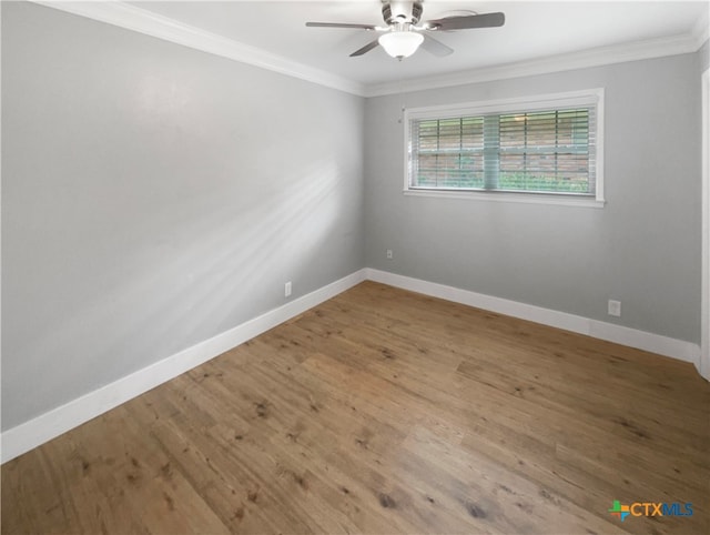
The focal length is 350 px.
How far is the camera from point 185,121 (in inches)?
95.3

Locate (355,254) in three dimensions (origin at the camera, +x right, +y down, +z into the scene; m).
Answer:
(0.01, -0.16, 4.43)

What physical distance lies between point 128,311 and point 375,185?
118 inches

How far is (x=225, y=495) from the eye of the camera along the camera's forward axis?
160cm

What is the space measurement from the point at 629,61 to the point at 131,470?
13.9ft

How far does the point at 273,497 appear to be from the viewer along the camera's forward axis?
1591 mm

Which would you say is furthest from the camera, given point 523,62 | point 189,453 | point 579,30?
point 523,62

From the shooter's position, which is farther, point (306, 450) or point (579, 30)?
point (579, 30)

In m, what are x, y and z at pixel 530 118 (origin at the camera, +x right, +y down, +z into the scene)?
(1.64, -1.39, 3.25)

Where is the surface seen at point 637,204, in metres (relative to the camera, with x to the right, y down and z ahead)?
(2.23, -0.49, 2.76)

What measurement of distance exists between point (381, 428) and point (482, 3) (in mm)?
2509

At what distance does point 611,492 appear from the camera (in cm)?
160

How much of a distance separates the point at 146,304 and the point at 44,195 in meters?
0.84

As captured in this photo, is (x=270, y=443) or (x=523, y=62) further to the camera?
(x=523, y=62)

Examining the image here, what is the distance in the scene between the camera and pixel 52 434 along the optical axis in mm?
1961

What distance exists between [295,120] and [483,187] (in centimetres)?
199

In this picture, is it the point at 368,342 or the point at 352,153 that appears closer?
the point at 368,342

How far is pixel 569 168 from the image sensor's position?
3113 millimetres

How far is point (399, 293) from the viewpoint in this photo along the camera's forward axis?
4172mm

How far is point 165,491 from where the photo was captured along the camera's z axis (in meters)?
1.63

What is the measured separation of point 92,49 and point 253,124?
113cm

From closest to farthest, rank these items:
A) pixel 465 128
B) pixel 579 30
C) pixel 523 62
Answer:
pixel 579 30 → pixel 523 62 → pixel 465 128

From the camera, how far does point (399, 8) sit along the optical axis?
1933 mm
